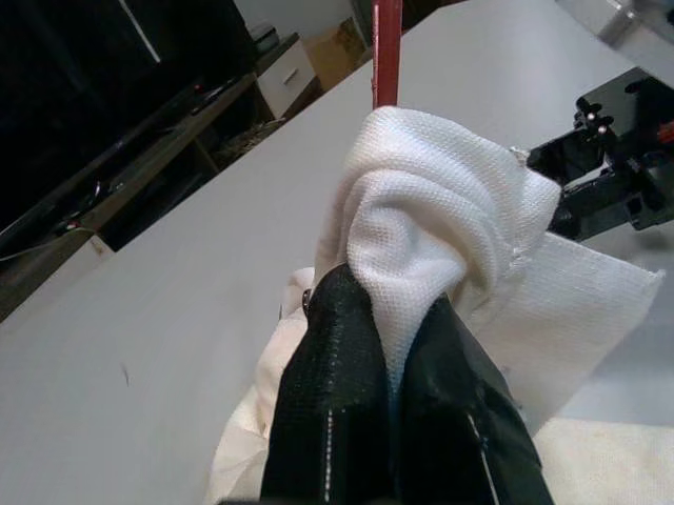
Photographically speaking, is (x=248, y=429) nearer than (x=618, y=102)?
No

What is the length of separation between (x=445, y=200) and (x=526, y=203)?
2.7cm

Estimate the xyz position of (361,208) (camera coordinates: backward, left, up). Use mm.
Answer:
(-78, -4, 8)

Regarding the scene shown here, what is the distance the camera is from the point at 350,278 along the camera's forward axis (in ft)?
0.235

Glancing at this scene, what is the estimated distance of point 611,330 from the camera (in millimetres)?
122

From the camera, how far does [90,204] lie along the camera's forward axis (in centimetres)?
125.3

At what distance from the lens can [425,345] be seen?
6.4 cm

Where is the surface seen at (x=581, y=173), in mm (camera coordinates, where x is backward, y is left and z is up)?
(-199, -112, 37)

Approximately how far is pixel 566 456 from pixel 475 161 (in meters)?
0.127

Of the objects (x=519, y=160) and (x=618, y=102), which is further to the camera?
(x=618, y=102)

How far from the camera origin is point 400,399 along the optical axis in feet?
0.210

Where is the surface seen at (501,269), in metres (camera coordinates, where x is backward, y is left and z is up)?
(-0.097, -0.037, -0.004)

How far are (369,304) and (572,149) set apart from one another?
17.2 centimetres

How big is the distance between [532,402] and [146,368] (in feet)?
0.984

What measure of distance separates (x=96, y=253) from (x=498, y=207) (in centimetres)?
128.7

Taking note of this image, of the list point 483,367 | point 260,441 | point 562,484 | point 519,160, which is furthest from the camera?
point 260,441

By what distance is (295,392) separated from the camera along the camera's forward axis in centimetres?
5.9

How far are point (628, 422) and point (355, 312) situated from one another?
0.509 feet

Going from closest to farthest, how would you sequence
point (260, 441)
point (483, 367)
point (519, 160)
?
point (483, 367) < point (519, 160) < point (260, 441)

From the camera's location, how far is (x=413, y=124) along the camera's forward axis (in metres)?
0.082

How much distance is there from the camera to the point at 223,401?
27.9 cm

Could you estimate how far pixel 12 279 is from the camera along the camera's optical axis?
104.4cm

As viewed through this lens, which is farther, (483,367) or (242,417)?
(242,417)
